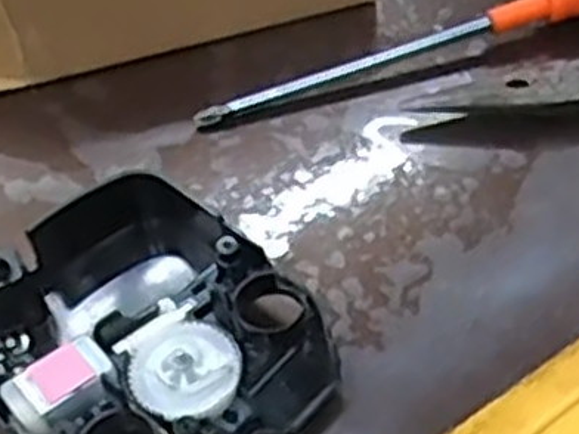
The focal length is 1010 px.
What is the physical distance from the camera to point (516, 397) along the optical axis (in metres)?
0.315

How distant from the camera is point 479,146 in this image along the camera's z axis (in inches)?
15.08

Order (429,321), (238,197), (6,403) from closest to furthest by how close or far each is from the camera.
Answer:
(6,403) → (429,321) → (238,197)

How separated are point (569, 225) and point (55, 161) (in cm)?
19.3

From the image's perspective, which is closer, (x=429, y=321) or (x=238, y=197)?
(x=429, y=321)

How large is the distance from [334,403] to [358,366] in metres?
0.015

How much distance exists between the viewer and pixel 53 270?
351 millimetres

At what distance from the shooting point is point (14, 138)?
0.403 metres

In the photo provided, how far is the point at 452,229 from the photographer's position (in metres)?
0.358

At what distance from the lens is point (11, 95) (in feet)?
1.375

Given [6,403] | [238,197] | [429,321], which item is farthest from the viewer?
[238,197]

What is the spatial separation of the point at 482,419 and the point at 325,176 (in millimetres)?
114

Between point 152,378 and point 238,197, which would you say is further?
point 238,197

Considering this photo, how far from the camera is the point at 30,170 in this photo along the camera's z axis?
0.391 m

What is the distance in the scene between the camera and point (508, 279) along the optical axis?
1.121 feet

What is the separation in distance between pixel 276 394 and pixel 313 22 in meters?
0.181

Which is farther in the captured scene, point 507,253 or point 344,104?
point 344,104

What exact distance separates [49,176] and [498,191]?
0.545 feet

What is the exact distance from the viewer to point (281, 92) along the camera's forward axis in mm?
401

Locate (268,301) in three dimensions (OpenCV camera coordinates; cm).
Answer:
(-0.6, 2.7, 32.2)

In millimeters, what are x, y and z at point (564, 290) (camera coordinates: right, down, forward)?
(94, 25, 337)

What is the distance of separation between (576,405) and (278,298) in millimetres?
101

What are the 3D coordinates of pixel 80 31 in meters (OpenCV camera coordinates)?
(-0.079, -0.071, 0.406)
